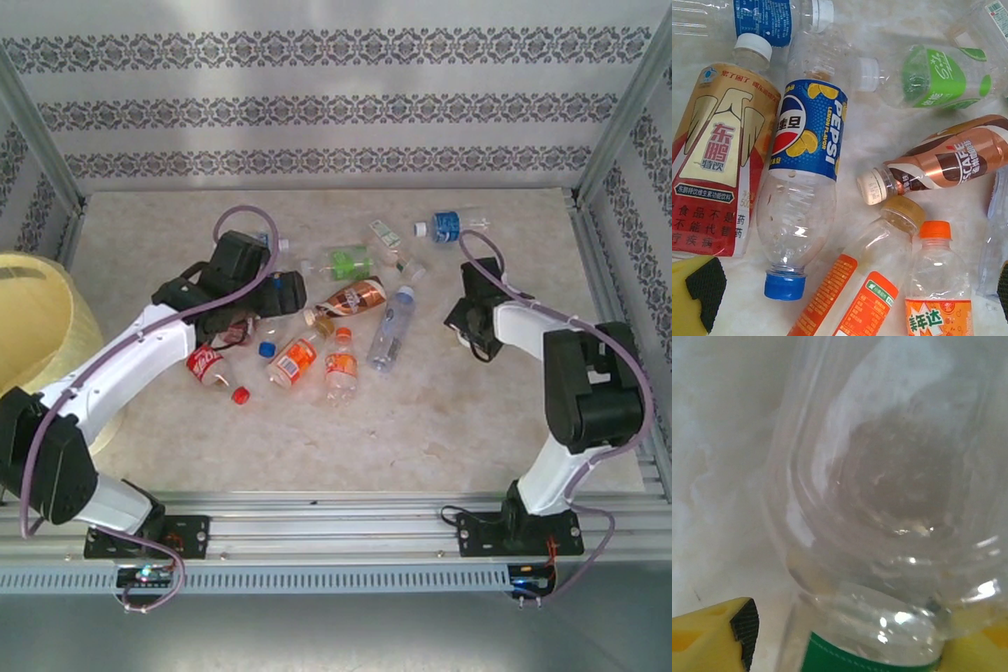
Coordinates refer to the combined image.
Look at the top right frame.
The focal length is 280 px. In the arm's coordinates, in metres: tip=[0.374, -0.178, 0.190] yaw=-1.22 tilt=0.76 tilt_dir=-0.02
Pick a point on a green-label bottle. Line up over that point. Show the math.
Green-label bottle: at (937, 79)
Going straight down, the gripper lands at: (802, 252)
Offset right in the image ≈ 0.117 m
Offset up in the image ≈ 0.162 m
Image right, in the arm's axes = (cos(yaw), sin(yaw)) = (cos(-1.22), sin(-1.22)) = (0.344, -0.939)
Image up, in the arm's axes = (-sin(yaw), cos(yaw)) = (0.939, 0.344)
Move = offset right * image right + offset up * image up = 0.117 * (0.344, -0.939) + 0.162 * (0.939, 0.344) = (0.192, -0.054) m
Goal = tip + move = (0.374, -0.178) + (0.192, -0.054) = (0.566, -0.232) m
Distance to move = sqrt(0.192^2 + (-0.054)^2) = 0.199 m
Lined up to begin with (within 0.02 m)? 0.199 >= 0.02, so no
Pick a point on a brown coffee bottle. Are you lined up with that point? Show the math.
Brown coffee bottle: at (959, 157)
Going straight down, the gripper lands at: (802, 252)
Offset right in the image ≈ 0.136 m
Offset up in the image ≈ 0.086 m
Image right, in the arm's axes = (cos(yaw), sin(yaw)) = (cos(-1.22), sin(-1.22)) = (0.344, -0.939)
Image up, in the arm's axes = (-sin(yaw), cos(yaw)) = (0.939, 0.344)
Move = offset right * image right + offset up * image up = 0.136 * (0.344, -0.939) + 0.086 * (0.939, 0.344) = (0.128, -0.098) m
Goal = tip + move = (0.374, -0.178) + (0.128, -0.098) = (0.502, -0.276) m
Distance to move = sqrt(0.128^2 + (-0.098)^2) = 0.161 m
Lined up (within 0.02 m)? 0.161 >= 0.02, so no
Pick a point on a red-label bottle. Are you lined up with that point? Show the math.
Red-label bottle: at (707, 168)
Going straight down, the gripper lands at: (802, 252)
Offset right in the image ≈ -0.071 m
Offset up in the image ≈ 0.056 m
Image right, in the arm's axes = (cos(yaw), sin(yaw)) = (cos(-1.22), sin(-1.22)) = (0.344, -0.939)
Image up, in the arm's axes = (-sin(yaw), cos(yaw)) = (0.939, 0.344)
Move = offset right * image right + offset up * image up = -0.071 * (0.344, -0.939) + 0.056 * (0.939, 0.344) = (0.028, 0.086) m
Goal = tip + move = (0.374, -0.178) + (0.028, 0.086) = (0.402, -0.092) m
Distance to move = sqrt(0.028^2 + 0.086^2) = 0.090 m
Lined up (within 0.02 m)? 0.090 >= 0.02, so no
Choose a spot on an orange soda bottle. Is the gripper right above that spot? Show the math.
Orange soda bottle: at (937, 317)
Going straight down, the gripper lands at: (802, 252)
Offset right in the image ≈ 0.112 m
Offset up in the image ≈ -0.052 m
Image right, in the arm's axes = (cos(yaw), sin(yaw)) = (cos(-1.22), sin(-1.22)) = (0.344, -0.939)
Image up, in the arm's axes = (-sin(yaw), cos(yaw)) = (0.939, 0.344)
Move = offset right * image right + offset up * image up = 0.112 * (0.344, -0.939) + (-0.052) * (0.939, 0.344) = (-0.010, -0.123) m
Goal = tip + move = (0.374, -0.178) + (-0.010, -0.123) = (0.364, -0.301) m
Distance to move = sqrt((-0.010)^2 + (-0.123)^2) = 0.123 m
Lined up (within 0.02 m)? 0.123 >= 0.02, so no
